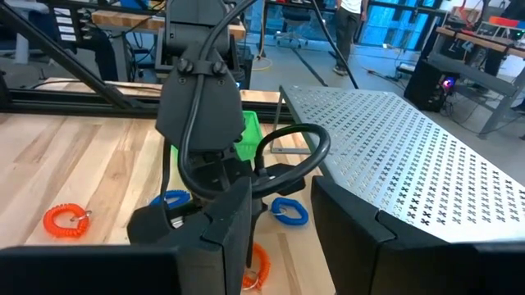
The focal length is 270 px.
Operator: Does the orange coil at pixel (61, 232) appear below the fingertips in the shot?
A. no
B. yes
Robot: B.
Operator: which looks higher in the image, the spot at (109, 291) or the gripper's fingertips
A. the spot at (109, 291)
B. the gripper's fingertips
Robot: B.
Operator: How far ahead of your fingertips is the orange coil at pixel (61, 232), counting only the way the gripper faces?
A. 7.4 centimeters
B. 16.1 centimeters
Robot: B.
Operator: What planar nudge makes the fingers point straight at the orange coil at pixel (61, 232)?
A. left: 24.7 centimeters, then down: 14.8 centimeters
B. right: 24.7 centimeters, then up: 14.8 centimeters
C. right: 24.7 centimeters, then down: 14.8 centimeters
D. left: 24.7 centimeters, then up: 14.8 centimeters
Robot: A.
